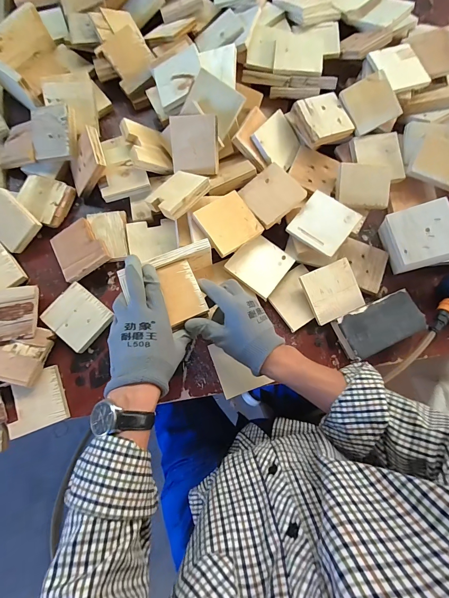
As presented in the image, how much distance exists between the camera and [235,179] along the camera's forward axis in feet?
1.692

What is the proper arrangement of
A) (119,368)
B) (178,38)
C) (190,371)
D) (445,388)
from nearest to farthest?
(119,368), (190,371), (445,388), (178,38)

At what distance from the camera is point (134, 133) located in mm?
515

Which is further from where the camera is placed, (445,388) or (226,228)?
(445,388)

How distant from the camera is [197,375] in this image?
487mm

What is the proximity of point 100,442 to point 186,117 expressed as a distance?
1.623ft

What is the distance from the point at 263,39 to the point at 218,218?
40.1cm

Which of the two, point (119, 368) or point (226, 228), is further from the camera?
point (226, 228)

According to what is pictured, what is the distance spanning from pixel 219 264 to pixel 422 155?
42.0 cm

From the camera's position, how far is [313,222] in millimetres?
509

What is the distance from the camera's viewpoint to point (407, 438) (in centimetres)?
33.0

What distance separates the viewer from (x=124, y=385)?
0.347 m

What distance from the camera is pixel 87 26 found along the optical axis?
23.04 inches

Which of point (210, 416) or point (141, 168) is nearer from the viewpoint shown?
point (141, 168)

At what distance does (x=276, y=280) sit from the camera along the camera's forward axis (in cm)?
50.6

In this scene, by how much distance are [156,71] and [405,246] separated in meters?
0.539

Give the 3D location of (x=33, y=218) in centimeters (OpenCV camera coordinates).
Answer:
(-33.0, -13.8, 51.1)

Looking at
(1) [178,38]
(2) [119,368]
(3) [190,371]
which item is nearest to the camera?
(2) [119,368]

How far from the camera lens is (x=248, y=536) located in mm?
291

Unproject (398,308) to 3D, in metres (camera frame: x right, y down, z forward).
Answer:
(0.291, 0.016, 0.496)

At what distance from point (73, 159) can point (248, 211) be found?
0.326 meters

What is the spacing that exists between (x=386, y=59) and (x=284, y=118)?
0.218 meters

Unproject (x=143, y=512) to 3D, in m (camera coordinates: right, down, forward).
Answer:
(-0.085, 0.223, 0.310)
